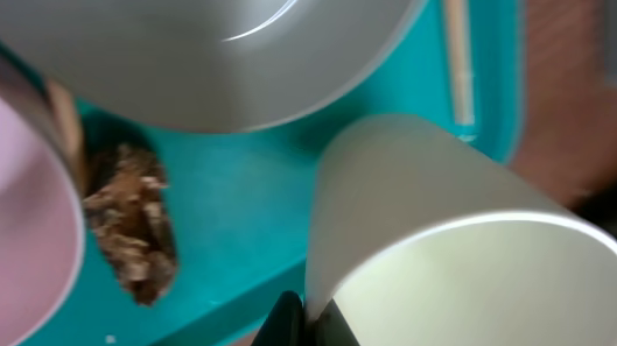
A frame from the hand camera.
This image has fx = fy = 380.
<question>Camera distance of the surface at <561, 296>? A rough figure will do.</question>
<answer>4 inches.</answer>
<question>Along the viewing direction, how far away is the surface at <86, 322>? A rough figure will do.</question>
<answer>7 inches.</answer>
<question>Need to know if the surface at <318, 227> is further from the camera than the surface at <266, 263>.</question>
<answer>No.</answer>
